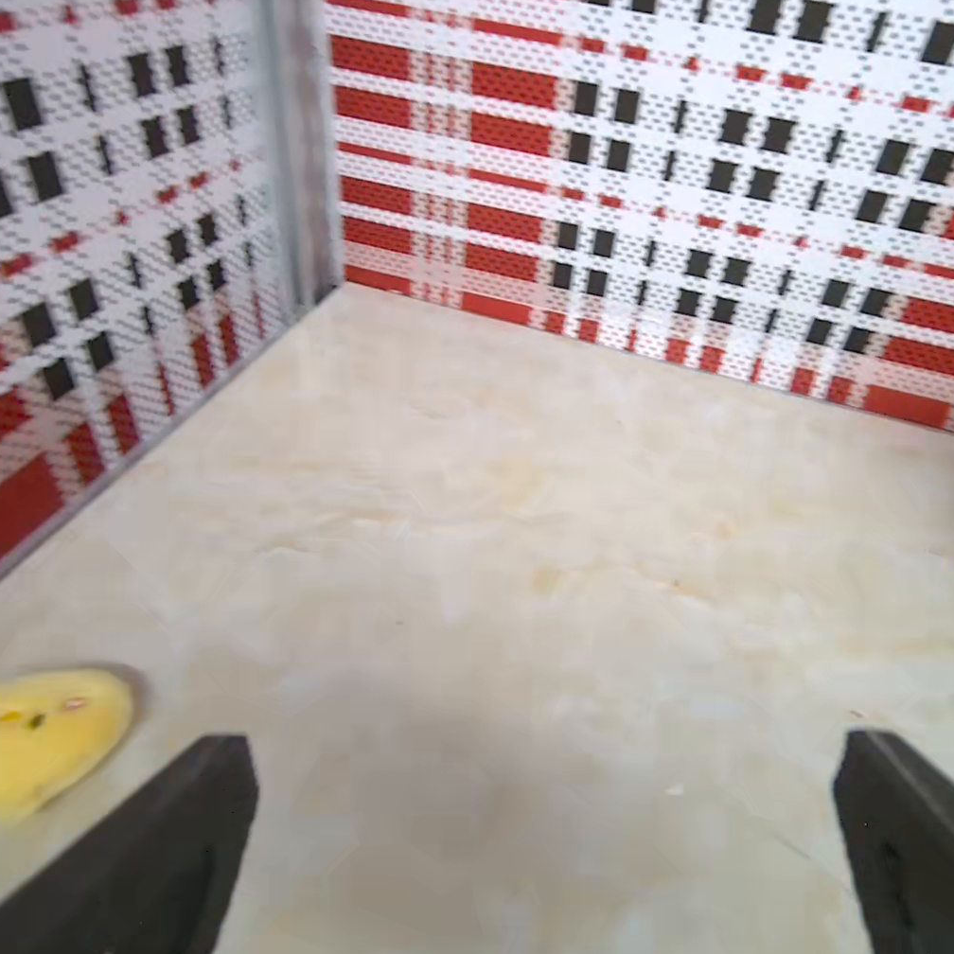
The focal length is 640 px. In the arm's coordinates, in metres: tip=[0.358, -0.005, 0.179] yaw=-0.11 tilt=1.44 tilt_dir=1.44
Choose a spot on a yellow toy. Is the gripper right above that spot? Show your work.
Yellow toy: at (17, 737)
Spot straight below the gripper: below the image
Gap right in the image ≈ -0.167 m
Gap up in the image ≈ 0.075 m
Image right, in the arm's axes = (cos(yaw), sin(yaw)) = (cos(-0.11), sin(-0.11)) = (0.994, -0.110)
Image up, in the arm's axes = (-sin(yaw), cos(yaw)) = (0.110, 0.994)
Move = gap right × image right + gap up × image up = -0.167 × (0.994, -0.110) + 0.075 × (0.110, 0.994) = (-0.158, 0.093) m
New position = tip + move = (0.358, -0.005) + (-0.158, 0.093) = (0.200, 0.088) m
Length of the move = √((-0.158)² + 0.093²) = 0.183 m
Lined up (within 0.02 m)? 0.183 ≥ 0.02, so no
